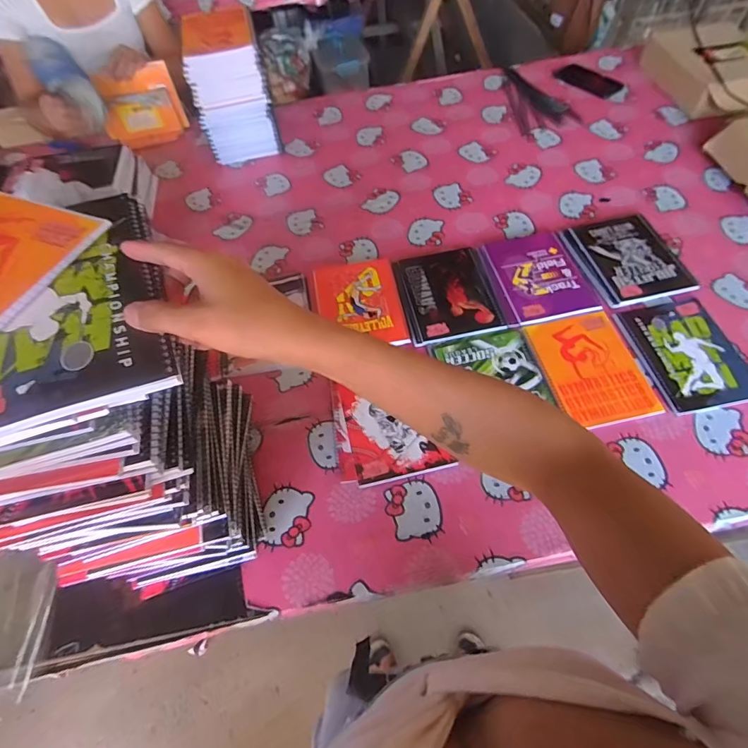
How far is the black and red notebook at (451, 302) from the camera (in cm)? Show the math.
Opposite edges: (403, 307), (491, 285)
Physical size ≈ 16.2 cm
Size in pixels = √((491 - 403)² + (307 - 285)²) = 91 px
Focal length ≈ 440 px
Distance = focal length · physical size / size in pixels = 440 · 16.2 / 91 = 78.3 cm
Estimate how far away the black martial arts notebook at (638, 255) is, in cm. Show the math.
Opposite edges: (561, 234), (699, 287)
Physical size ≈ 27.3 cm
Size in pixels = √((699 - 561)² + (287 - 234)²) = 148 px
Distance = focal length · physical size / size in pixels = 440 · 27.3 / 148 = 81.2 cm
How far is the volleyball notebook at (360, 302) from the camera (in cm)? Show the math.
Opposite edges: (313, 302), (401, 302)
Physical size ≈ 15.9 cm
Size in pixels = 401 - 313 = 88 px
Distance = focal length · physical size / size in pixels = 440 · 15.9 / 88 = 79.5 cm
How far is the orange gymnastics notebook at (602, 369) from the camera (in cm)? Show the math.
Opposite edges: (523, 328), (664, 411)
Physical size ≈ 25.9 cm
Size in pixels = √((664 - 523)² + (411 - 328)²) = 164 px
Distance = focal length · physical size / size in pixels = 440 · 25.9 / 164 = 69.5 cm
